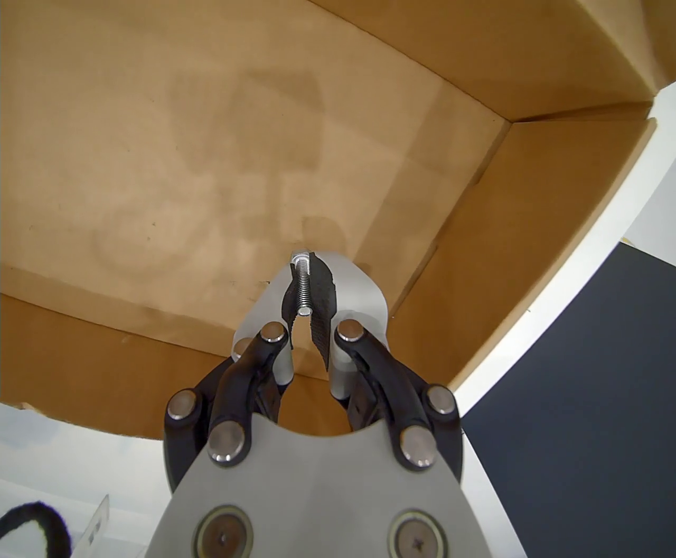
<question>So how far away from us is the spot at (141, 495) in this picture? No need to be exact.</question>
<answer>The depth is 28 centimetres.</answer>
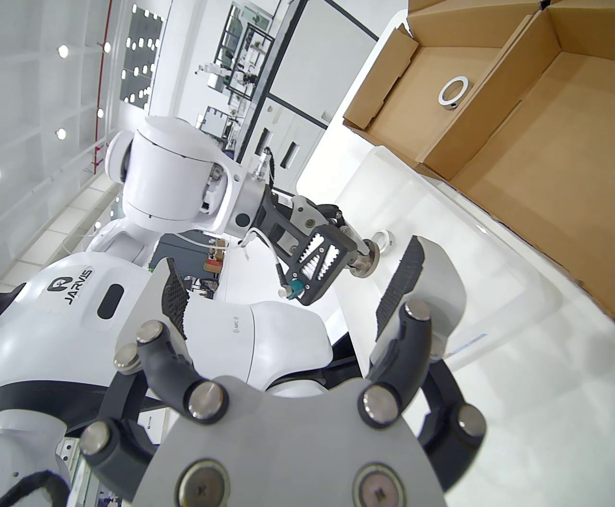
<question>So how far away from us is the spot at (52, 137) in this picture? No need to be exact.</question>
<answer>The depth is 405 centimetres.</answer>
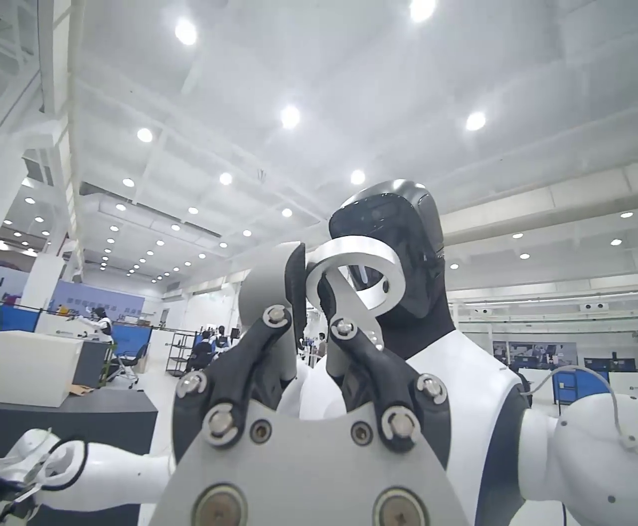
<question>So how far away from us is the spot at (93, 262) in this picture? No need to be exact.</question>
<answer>The depth is 641 centimetres.</answer>
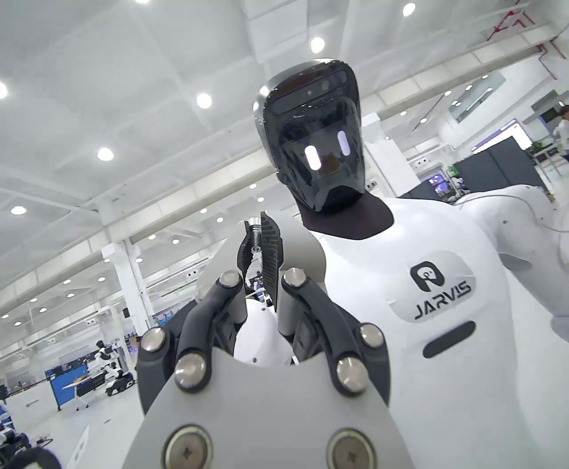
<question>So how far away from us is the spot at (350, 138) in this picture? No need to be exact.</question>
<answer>The depth is 32 centimetres.</answer>
